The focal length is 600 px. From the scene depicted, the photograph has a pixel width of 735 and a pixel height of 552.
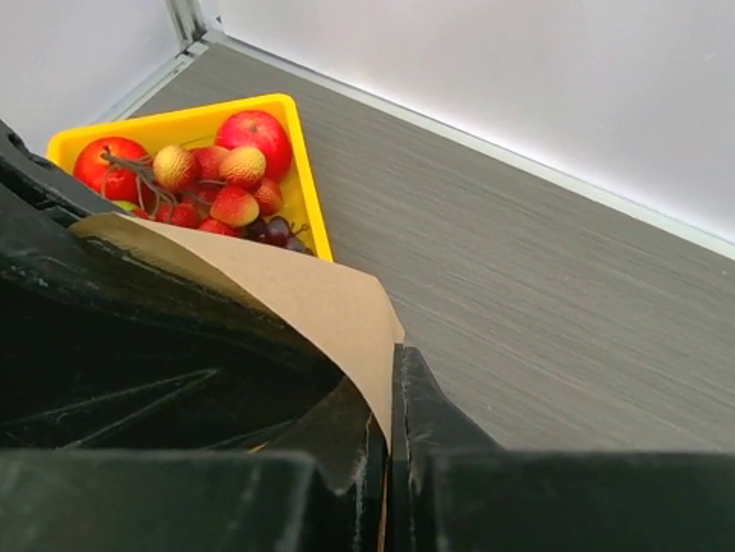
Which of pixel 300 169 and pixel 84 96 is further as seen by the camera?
pixel 84 96

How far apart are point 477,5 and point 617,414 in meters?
0.401

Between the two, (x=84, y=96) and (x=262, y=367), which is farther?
(x=84, y=96)

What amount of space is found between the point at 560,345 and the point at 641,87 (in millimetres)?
249

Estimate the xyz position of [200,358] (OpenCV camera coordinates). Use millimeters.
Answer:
(-32, 16, 115)

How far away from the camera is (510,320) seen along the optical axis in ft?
1.806

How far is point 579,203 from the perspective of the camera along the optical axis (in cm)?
62.2

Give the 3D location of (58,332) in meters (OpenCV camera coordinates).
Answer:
(-0.050, 0.009, 0.099)

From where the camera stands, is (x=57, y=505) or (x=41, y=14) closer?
(x=57, y=505)

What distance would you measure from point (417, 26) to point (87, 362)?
59.7 cm

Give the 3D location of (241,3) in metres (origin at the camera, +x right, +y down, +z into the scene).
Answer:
(-0.155, -0.336, 0.748)

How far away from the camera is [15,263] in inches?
3.30

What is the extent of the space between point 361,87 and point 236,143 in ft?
0.716

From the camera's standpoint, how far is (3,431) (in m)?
0.105

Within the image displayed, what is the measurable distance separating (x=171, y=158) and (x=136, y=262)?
0.440 metres

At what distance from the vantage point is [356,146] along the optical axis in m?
0.675

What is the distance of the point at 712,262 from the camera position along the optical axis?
0.576 meters

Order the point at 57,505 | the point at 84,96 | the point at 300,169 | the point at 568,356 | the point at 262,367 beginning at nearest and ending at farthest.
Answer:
the point at 57,505
the point at 262,367
the point at 568,356
the point at 300,169
the point at 84,96

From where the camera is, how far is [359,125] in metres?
0.693

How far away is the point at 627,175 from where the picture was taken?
61.2 cm

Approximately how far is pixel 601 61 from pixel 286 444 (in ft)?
1.818

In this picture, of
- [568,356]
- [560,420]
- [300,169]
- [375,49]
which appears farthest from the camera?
[375,49]

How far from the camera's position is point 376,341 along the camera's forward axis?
0.127 metres
